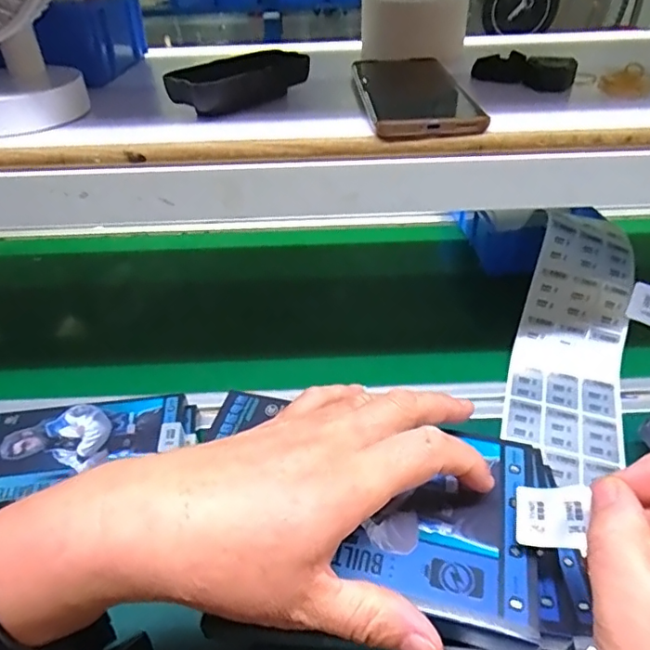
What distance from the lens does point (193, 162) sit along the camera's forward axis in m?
0.358

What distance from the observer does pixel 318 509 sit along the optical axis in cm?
19.6

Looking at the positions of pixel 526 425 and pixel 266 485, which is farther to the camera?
pixel 526 425

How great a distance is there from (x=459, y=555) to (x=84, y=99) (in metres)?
0.408

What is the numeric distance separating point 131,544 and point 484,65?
45.0 cm

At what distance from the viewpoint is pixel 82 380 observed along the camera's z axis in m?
0.526

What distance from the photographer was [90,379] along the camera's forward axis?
525 mm

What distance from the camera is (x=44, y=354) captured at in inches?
25.11

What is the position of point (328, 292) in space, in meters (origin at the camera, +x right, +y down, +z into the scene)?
(0.004, -0.038, 0.630)

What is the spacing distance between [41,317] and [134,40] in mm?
329

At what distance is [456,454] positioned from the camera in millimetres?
221

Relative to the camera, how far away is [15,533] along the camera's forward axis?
201mm

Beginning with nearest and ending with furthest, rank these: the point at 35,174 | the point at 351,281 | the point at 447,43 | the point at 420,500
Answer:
the point at 420,500
the point at 35,174
the point at 447,43
the point at 351,281

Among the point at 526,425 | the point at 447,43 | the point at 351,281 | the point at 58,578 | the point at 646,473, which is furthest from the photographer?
the point at 351,281

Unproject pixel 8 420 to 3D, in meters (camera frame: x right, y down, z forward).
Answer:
(-0.253, 0.076, 0.428)

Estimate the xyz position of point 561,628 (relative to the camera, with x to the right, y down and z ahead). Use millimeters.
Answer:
(98, 125, 221)

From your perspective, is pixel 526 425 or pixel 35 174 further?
pixel 526 425

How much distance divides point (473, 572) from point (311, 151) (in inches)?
10.56

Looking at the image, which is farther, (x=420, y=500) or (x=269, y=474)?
(x=420, y=500)

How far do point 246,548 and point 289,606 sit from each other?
28mm

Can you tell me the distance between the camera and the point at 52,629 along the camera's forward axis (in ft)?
0.657

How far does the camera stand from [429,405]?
0.838 feet

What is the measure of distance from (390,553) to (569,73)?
38.3cm
